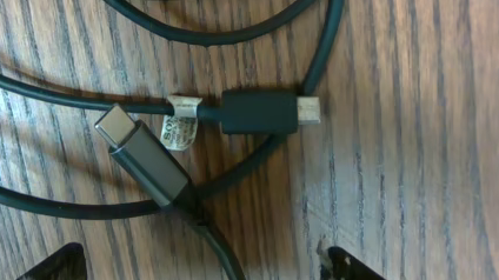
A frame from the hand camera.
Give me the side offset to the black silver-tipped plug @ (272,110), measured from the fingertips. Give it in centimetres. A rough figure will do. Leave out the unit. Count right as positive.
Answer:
+2
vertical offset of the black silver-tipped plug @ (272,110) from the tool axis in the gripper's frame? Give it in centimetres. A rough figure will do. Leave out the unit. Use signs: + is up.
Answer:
+3
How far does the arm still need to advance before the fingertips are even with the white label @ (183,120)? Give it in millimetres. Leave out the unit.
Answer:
33
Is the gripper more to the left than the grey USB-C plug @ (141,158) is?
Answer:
No.
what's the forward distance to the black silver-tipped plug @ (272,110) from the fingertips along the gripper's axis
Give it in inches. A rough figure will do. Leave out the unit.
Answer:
1
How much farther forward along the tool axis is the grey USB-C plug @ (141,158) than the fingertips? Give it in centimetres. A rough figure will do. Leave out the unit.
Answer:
2
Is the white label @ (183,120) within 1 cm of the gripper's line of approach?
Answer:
No.
